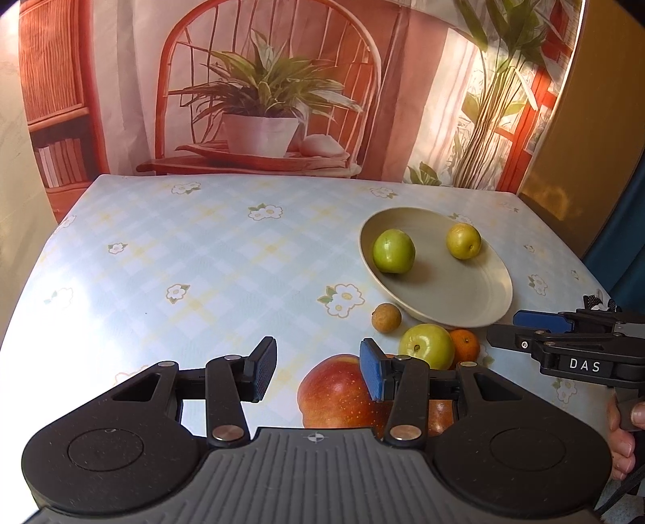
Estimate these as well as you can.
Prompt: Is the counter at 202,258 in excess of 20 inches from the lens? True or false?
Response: False

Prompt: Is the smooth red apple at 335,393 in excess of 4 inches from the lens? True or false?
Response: True

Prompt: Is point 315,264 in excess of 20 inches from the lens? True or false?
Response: False

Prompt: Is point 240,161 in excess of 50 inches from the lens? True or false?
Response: False

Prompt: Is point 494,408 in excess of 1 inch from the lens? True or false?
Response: True

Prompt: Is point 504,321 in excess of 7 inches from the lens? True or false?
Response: True

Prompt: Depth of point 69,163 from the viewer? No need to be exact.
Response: 17 inches

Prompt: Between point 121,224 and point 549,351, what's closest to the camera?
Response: Point 549,351

